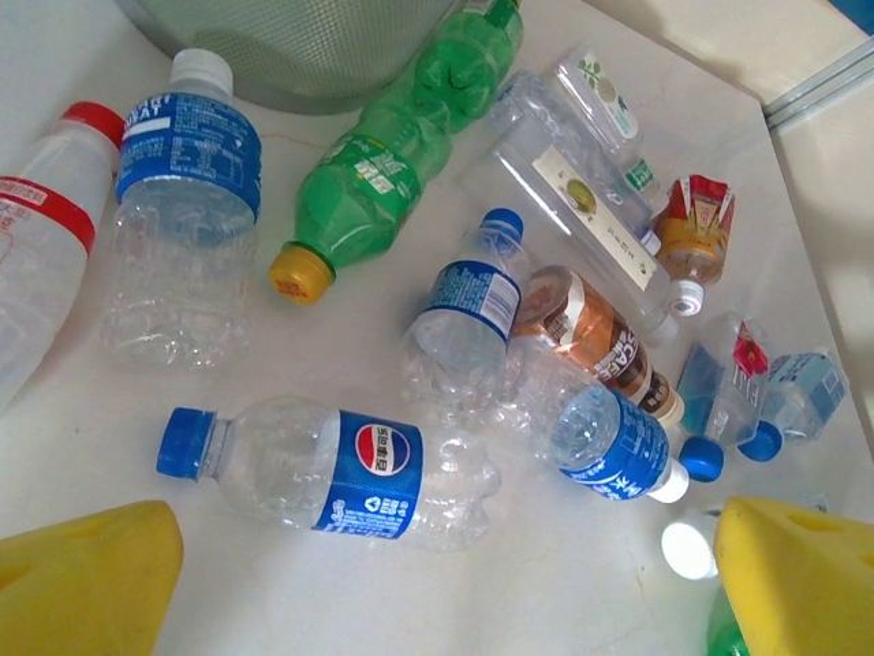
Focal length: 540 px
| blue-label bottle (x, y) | (328, 472) |
